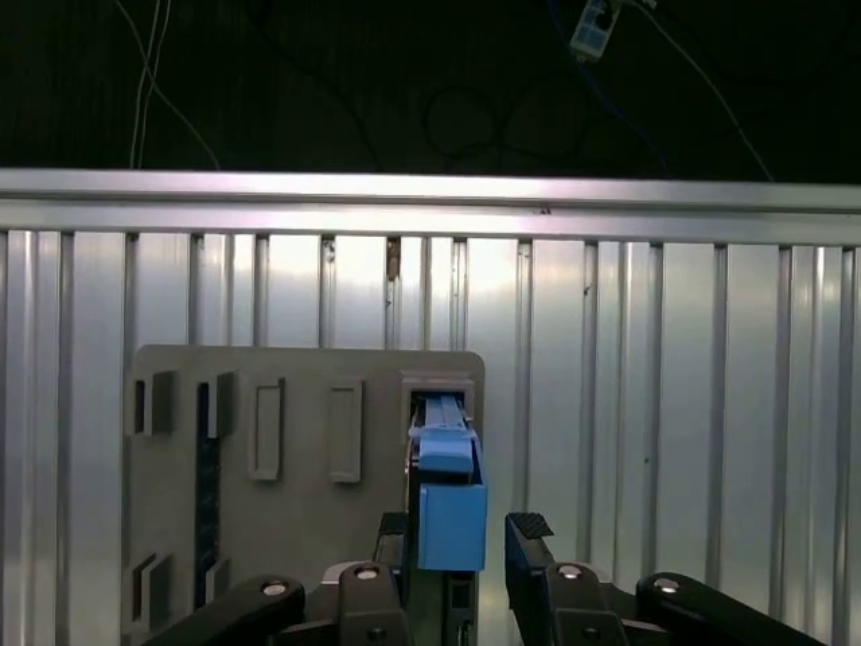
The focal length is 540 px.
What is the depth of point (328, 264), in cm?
32.8
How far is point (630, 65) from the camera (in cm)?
113.4
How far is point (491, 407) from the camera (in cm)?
32.4
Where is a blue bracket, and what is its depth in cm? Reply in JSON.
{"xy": [452, 505], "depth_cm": 16.4}
